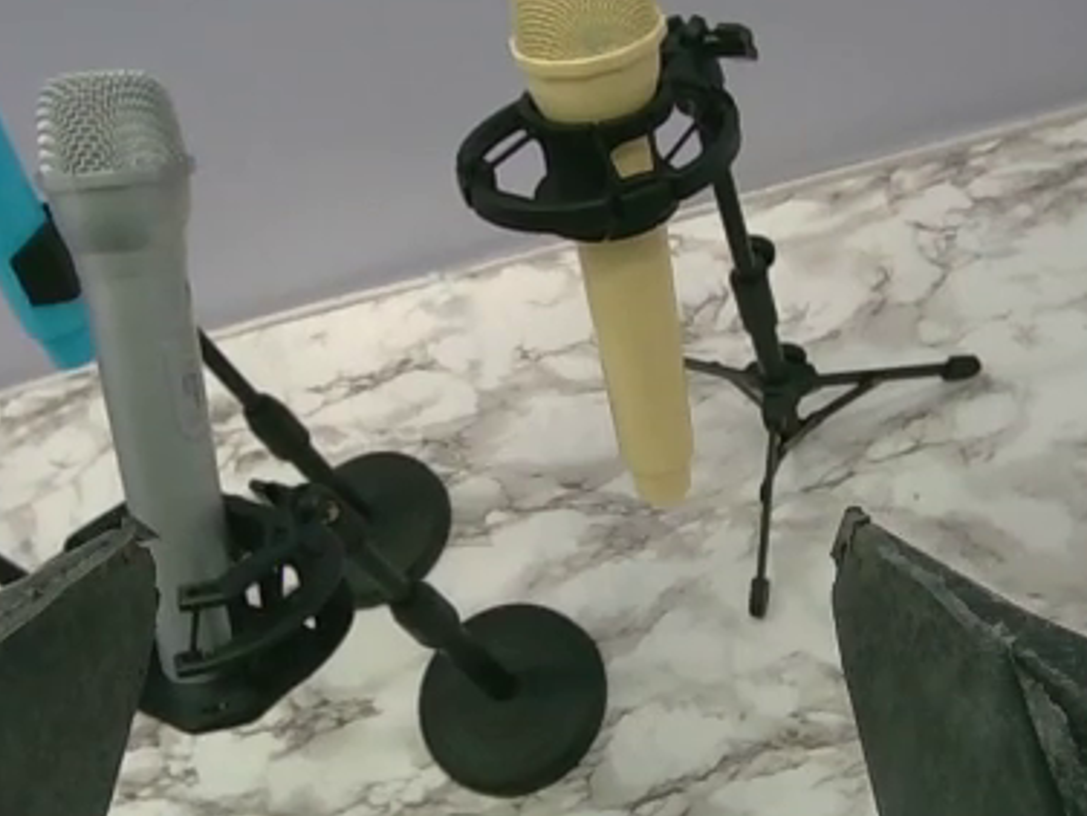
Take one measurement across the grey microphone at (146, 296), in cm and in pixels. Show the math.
True size: about 17.2 cm
Endpoints: (89, 72), (218, 577)
Size in the image = sqrt((218 - 89)^2 + (577 - 72)^2) = 521 px
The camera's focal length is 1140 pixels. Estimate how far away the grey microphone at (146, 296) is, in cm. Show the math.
Depth = focal length * true size / size in the image = 1140 * 17.2 / 521 = 37.6 cm
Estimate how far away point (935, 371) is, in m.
0.669
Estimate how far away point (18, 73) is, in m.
0.713
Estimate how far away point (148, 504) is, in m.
0.384
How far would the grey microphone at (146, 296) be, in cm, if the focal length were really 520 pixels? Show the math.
Depth = focal length * true size / size in the image = 520 * 17.2 / 521 = 17.2 cm
